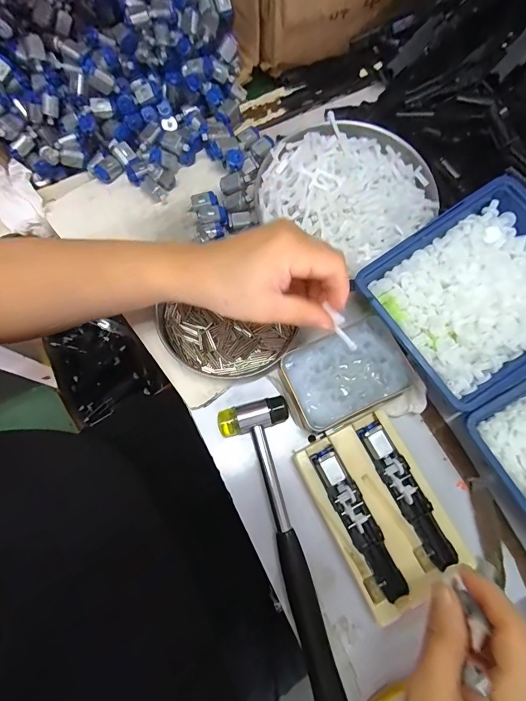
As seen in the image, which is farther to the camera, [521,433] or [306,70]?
[306,70]

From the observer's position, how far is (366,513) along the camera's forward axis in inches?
11.44

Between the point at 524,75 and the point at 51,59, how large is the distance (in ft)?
1.580

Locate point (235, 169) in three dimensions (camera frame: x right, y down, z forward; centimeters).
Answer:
(-2.8, -18.3, 36.9)

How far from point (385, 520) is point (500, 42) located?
482 millimetres

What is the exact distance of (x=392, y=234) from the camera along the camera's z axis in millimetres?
344

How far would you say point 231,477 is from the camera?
0.321 m

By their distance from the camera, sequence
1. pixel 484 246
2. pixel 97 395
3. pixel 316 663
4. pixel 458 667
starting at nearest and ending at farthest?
1. pixel 458 667
2. pixel 316 663
3. pixel 484 246
4. pixel 97 395

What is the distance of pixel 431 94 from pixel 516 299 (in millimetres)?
245

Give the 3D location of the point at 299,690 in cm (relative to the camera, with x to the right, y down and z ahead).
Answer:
(7.6, 70.5, 75.7)

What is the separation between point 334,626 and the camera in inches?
11.19

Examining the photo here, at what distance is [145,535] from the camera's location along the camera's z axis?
1.513ft

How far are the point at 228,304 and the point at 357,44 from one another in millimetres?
416

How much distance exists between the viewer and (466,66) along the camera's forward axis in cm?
38.0

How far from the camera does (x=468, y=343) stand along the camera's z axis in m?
0.305

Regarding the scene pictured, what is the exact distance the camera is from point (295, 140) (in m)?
0.380

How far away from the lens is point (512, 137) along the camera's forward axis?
0.360 meters

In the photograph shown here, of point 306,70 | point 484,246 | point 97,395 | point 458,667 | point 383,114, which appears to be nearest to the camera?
point 458,667

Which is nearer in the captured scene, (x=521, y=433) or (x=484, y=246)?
(x=521, y=433)

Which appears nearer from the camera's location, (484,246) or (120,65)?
(484,246)

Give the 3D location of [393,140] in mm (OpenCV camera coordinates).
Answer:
(137, -220, 382)

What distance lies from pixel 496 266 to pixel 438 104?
0.665ft

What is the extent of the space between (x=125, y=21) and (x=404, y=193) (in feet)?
1.122
